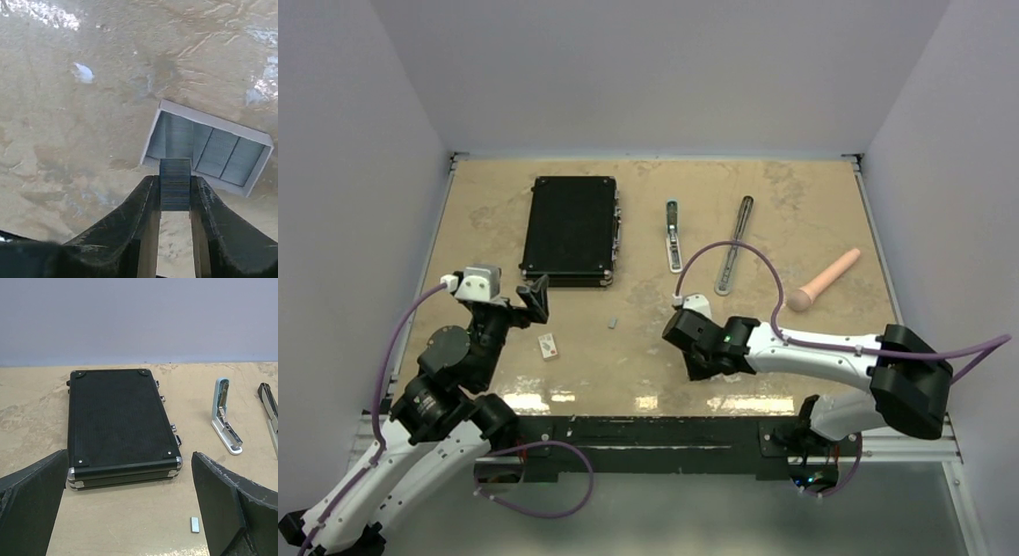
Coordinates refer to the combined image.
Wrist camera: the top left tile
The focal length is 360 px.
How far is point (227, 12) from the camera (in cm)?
14.6
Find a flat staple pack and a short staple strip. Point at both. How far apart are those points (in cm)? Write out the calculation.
Flat staple pack: pixel (221, 154), depth ≈ 16.9 cm
Short staple strip: pixel (174, 171), depth ≈ 15.6 cm
Offset in the image plane ≈ 2.3 cm
Depth offset = 16.9 - 15.6 = 1.3 cm
Straight-line distance = √(offset in the image plane² + depth offset²) = √(2.3² + 1.3²) = 2.6 cm
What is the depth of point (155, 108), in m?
0.167
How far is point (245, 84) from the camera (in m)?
0.159
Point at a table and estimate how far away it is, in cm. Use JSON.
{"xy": [16, 81], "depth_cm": 16.4}
